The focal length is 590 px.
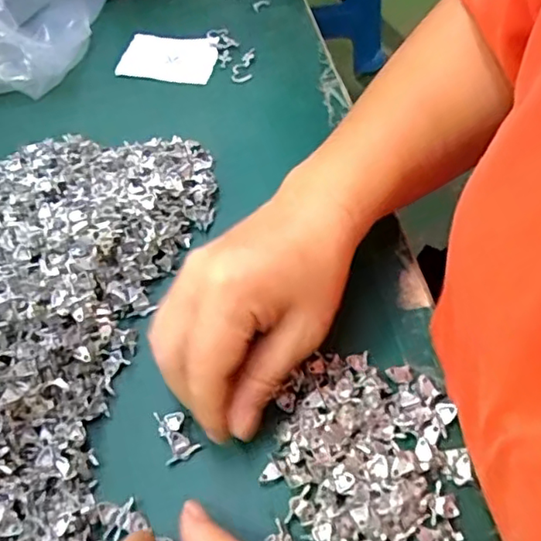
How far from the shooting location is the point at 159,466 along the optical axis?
0.997ft

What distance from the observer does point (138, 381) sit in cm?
32.5

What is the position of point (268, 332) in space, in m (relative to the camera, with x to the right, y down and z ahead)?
(-0.002, 0.027, 0.274)

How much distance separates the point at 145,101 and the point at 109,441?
0.252 meters

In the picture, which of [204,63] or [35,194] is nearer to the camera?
[35,194]

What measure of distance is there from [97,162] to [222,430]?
0.681ft

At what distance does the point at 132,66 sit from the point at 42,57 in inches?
2.71

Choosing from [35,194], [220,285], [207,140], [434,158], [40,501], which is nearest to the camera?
[220,285]

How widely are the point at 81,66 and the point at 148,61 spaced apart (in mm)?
53

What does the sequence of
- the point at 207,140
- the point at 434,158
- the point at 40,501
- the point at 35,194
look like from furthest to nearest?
the point at 207,140
the point at 35,194
the point at 434,158
the point at 40,501

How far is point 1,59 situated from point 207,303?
0.960 feet

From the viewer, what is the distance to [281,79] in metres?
0.438

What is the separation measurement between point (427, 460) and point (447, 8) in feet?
0.803

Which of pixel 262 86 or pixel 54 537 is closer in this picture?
pixel 54 537

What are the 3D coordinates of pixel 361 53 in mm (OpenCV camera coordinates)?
(219, -530, 1394)

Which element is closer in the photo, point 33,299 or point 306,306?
point 306,306

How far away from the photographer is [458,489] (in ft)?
0.949

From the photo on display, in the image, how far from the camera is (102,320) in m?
0.323

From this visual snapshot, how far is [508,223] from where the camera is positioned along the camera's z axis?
229 mm

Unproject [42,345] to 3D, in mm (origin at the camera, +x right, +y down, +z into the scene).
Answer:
(-116, 37, 299)

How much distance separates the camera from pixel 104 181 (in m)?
0.375

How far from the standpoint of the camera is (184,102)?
1.430 feet

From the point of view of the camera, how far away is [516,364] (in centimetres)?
22.1
